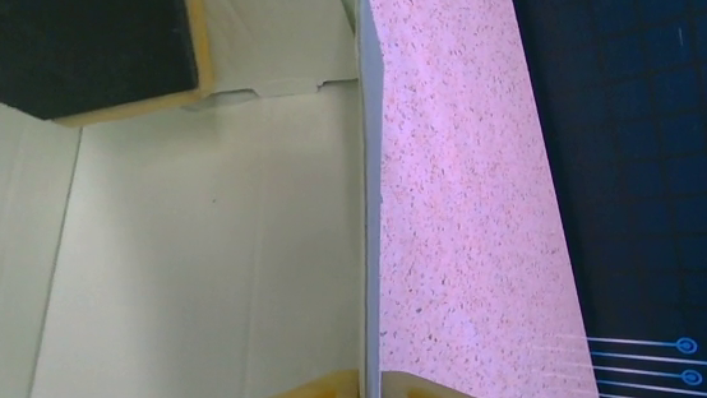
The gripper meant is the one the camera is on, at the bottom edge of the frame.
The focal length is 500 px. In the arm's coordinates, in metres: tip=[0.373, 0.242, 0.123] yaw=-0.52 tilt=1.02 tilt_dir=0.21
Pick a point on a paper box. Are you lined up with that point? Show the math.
Paper box: pixel (165, 268)
Going straight down, the gripper lands at: (218, 367)
Gap right in the image ≈ -0.005 m
Gap up in the image ≈ 0.025 m
Image right, in the arm's axes = (cos(yaw), sin(yaw)) = (cos(-0.52), sin(-0.52)) = (0.868, -0.497)
Image up, in the arm's axes = (-sin(yaw), cos(yaw)) = (0.497, 0.868)
Move = gap right × image right + gap up × image up = -0.005 × (0.868, -0.497) + 0.025 × (0.497, 0.868) = (0.008, 0.024) m
Goal = tip + move = (0.373, 0.242) + (0.008, 0.024) = (0.381, 0.266) m
Length of the move = √(0.008² + 0.024²) = 0.025 m
Lined up (within 0.02 m)? 0.025 ≥ 0.02, so no
